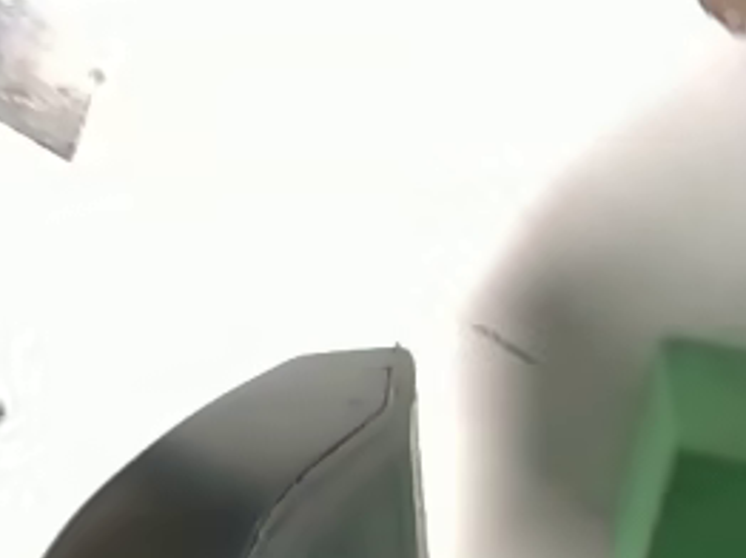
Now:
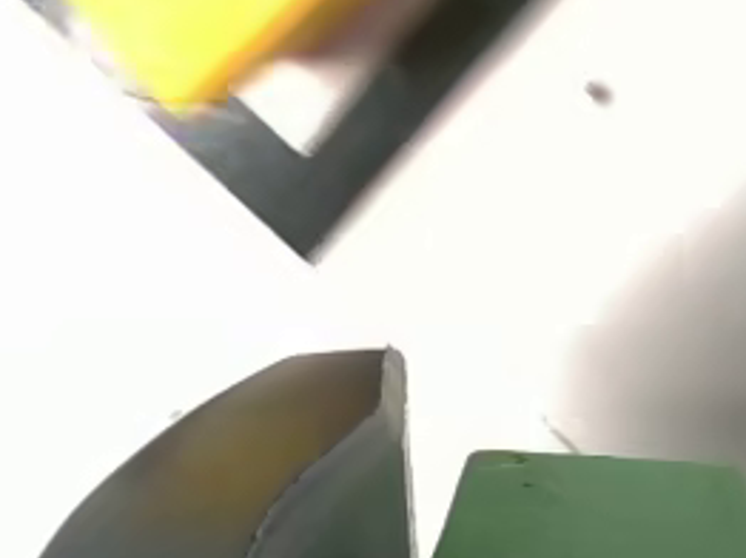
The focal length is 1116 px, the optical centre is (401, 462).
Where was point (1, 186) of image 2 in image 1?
out of view
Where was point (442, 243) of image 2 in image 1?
[232, 82]
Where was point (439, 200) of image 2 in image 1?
[210, 18]
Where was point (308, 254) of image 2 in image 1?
[61, 145]
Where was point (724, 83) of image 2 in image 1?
out of view
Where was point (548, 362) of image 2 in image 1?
[425, 222]
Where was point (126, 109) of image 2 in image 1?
out of view
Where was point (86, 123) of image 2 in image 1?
out of view
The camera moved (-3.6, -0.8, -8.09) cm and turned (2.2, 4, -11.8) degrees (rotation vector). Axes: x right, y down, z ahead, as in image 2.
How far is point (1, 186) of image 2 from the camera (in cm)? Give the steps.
Same point in image 1: out of view, so can't triangulate
Depth by eye ≈ 26.9 cm
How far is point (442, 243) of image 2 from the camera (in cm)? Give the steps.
Same point in image 1: (232, 82)
Lens distortion: small
Corrected for the turn = (232, 82) rotated by (-2.2, -4, 11.8) degrees = (232, 91)
Disparity in x = 232 − 442 = -210 px
Pixels from centre = 232 − 401 = -169 px
Depth = (focal length × move right − pixels from centre × move ahead) / disparity = (1116 × (-3.6) − (-169) × (-8.09)) / (-210) = (-4017.6 − 1367.21) / (-210) = -5384.81 / (-210) = 25.6 cm
